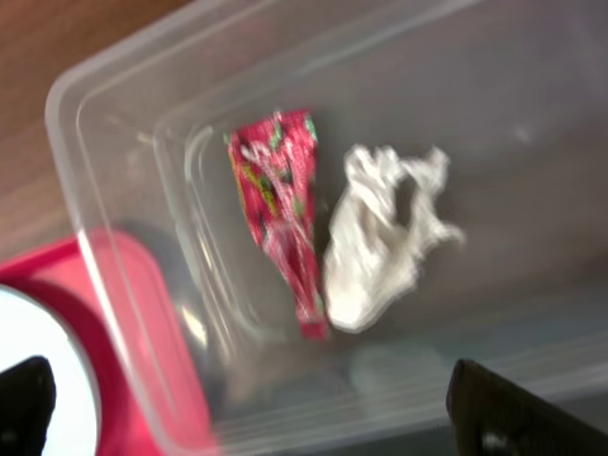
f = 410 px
**Could you tell me how far to the left or right the tub at x=535, y=151 is from the fingers? A rough figure will do.**
0.16 m right

**find the forward offset of the tub at x=535, y=151 from the fingertips along the tool axis
A rough figure will do.**
about 0.15 m

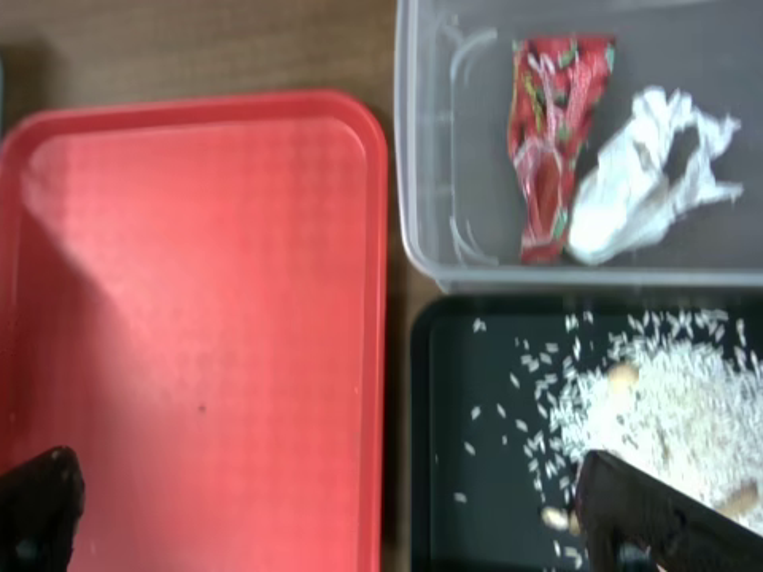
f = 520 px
**Could you tell me how far to the left or right the red wrapper at x=557, y=127 is from the fingers? A rough figure will do.**
0.13 m right

**find the forward offset of the red wrapper at x=557, y=127 from the fingertips along the tool axis
A rough figure will do.**
about 0.24 m

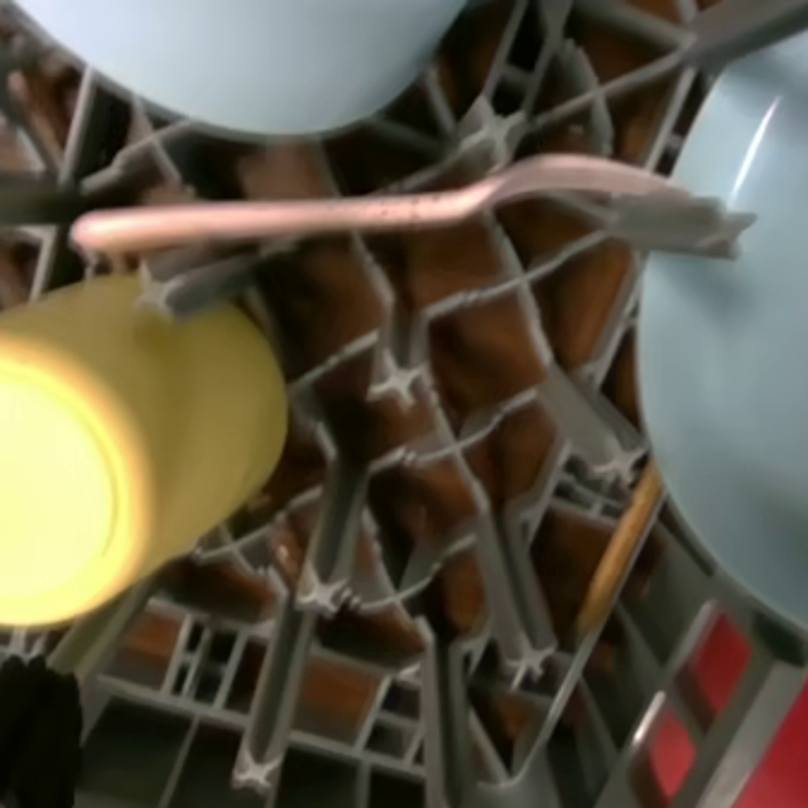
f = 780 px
**Could you tell me how far to the left or right the cup at x=53, y=456 is from the fingers? A rough figure will do.**
0.07 m left

**find the forward offset of the cup at x=53, y=456 from the fingertips along the tool axis
A rough figure will do.**
about 0.05 m

